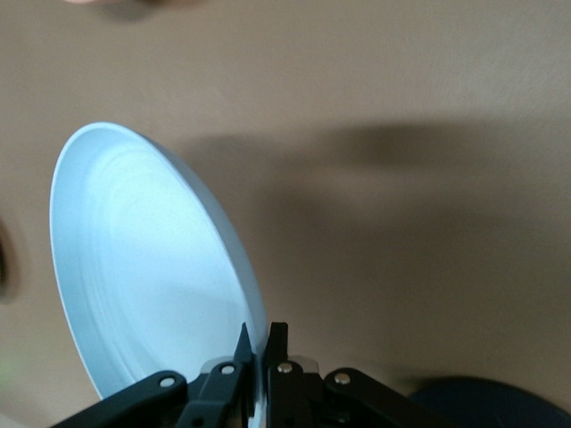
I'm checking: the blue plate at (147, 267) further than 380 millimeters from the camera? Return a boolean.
false
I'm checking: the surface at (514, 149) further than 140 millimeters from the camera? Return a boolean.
true
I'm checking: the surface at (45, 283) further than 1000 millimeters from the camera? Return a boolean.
false
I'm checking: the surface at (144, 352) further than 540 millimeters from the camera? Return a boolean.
false
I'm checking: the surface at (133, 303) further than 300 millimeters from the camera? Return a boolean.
false
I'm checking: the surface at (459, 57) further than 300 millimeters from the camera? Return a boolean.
false
